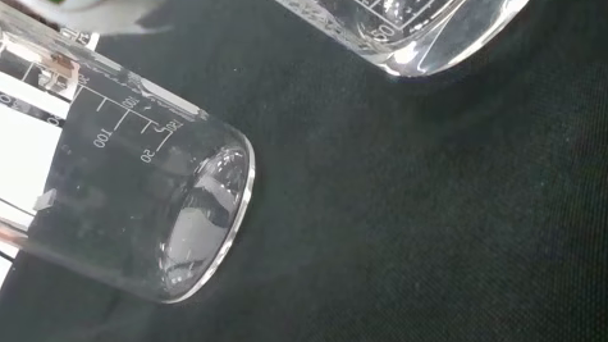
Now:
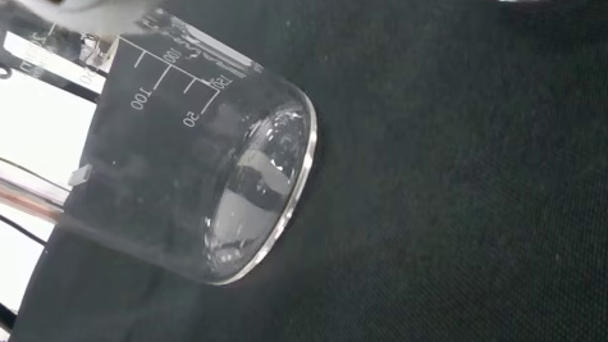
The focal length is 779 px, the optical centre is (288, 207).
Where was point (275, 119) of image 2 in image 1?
[220, 158]
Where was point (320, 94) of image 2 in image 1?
[257, 137]
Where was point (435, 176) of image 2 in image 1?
[341, 216]
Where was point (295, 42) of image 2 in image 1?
[240, 89]
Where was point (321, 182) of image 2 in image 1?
[257, 215]
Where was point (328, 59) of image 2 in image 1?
[266, 108]
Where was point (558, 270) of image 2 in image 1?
[419, 295]
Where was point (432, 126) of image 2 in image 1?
[341, 174]
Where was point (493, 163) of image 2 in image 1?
[382, 208]
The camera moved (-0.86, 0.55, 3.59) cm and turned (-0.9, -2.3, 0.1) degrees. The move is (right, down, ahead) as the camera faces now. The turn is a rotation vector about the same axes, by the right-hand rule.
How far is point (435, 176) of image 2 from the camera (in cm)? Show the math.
Match in image 1: (341, 216)
Lens distortion: small
With the camera's turn undone = (341, 216) rotated by (0.9, 2.3, -0.1) degrees = (373, 204)
Disparity in x = 373 - 435 = -62 px
Pixels from centre = 373 - 288 = 85 px
Depth = (focal length * move right - pixels from centre * move ahead) / disparity = (779 * (-0.86) - 85 * 3.59) / (-62) = (-669.94 - 305.15) / (-62) = -975.09 / (-62) = 15.7 cm
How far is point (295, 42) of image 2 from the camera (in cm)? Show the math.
Match in image 1: (240, 89)
Lens distortion: small
With the camera's turn undone = (240, 89) rotated by (0.9, 2.3, -0.1) degrees = (271, 77)
Disparity in y = 77 - 42 = 35 px
Pixels from centre = 77 - 207 = -130 px
Depth = (focal length * move down - pixels from centre * move ahead) / disparity = (779 * 0.55 - (-130) * 3.59) / 35 = (428.45 - (-466.7)) / 35 = 895.15 / 35 = 25.6 cm
